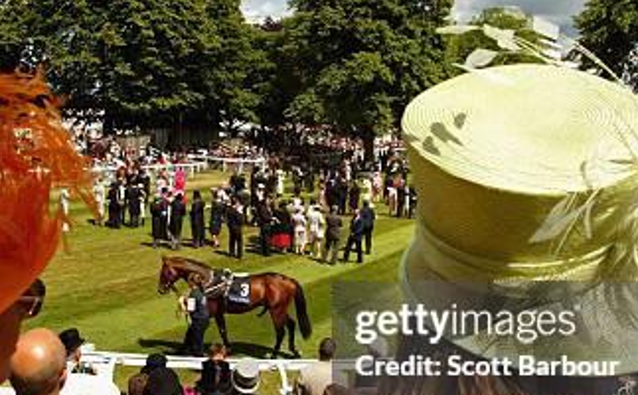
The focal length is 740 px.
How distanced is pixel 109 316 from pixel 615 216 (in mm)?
14342

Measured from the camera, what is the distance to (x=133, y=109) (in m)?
44.1

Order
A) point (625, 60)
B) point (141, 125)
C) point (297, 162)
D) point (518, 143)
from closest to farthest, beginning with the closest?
point (518, 143) → point (625, 60) → point (297, 162) → point (141, 125)

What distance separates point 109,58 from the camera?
144 ft

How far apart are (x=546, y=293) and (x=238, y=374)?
16.8 feet

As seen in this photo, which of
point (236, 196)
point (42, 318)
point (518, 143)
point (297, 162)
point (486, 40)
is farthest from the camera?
point (297, 162)

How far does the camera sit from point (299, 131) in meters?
54.6

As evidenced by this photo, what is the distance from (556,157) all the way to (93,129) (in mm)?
49079

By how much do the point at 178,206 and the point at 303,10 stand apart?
24.4 metres

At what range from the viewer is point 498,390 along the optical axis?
1.34 metres

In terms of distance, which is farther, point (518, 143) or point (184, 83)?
point (184, 83)

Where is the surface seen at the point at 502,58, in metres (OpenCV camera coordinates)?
(0.45, -0.34, 1.91)

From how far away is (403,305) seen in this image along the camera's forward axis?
58.5 inches

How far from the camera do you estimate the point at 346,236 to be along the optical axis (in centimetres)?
2406

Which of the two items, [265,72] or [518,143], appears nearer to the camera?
[518,143]

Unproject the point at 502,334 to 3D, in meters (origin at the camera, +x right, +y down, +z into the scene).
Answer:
(0.32, 0.24, 1.35)

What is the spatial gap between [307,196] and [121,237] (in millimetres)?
12086

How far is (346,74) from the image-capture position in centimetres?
4003

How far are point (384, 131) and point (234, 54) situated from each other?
17.6 metres

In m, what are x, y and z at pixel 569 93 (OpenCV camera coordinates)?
(0.44, -0.18, 1.39)

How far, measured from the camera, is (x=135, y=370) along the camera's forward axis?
11.0 m

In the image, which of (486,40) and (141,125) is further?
(141,125)

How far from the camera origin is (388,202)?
31019mm
